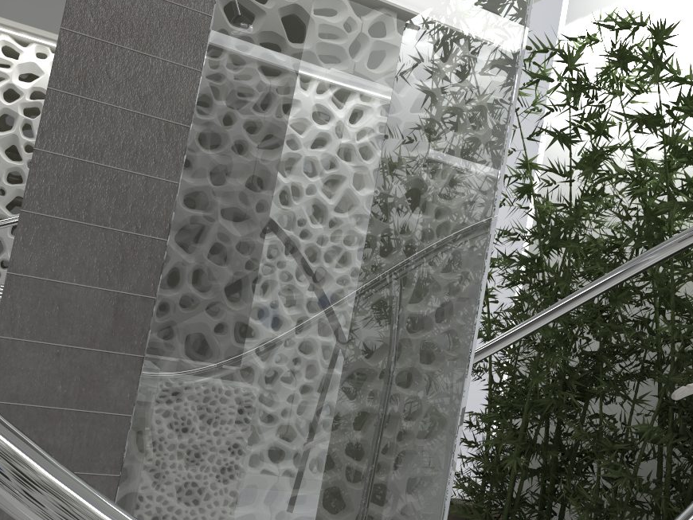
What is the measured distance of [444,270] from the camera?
6.29 feet

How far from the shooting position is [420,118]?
74.2 inches

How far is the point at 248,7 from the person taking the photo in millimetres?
1681

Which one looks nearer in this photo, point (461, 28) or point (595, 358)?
point (461, 28)

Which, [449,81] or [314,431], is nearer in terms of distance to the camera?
[314,431]

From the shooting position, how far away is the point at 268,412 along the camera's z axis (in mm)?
1711

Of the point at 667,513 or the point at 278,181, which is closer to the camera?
the point at 278,181

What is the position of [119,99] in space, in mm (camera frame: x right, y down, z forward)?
(-502, -355, 1556)

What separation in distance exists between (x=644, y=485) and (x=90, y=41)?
377cm

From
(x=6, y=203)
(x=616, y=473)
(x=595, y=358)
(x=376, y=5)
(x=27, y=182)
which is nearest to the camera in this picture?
(x=27, y=182)

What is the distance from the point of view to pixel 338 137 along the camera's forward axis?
178 cm

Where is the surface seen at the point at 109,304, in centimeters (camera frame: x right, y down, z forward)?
(-52, 10, 155)

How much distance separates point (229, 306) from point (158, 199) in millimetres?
298

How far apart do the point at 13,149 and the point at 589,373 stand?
5.22 meters

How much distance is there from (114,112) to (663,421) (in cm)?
383

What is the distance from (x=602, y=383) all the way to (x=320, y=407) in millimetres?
2960

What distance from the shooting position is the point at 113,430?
5.11 feet

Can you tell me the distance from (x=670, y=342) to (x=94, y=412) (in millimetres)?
3649

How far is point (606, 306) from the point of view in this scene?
4.51 m

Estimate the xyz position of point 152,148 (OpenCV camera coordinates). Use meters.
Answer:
(-0.44, -0.25, 1.59)

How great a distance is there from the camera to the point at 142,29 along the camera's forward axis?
1.58 meters

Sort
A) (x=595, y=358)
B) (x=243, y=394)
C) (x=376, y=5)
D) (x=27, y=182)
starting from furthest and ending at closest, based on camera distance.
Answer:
(x=595, y=358), (x=376, y=5), (x=243, y=394), (x=27, y=182)

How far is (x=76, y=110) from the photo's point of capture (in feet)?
4.98
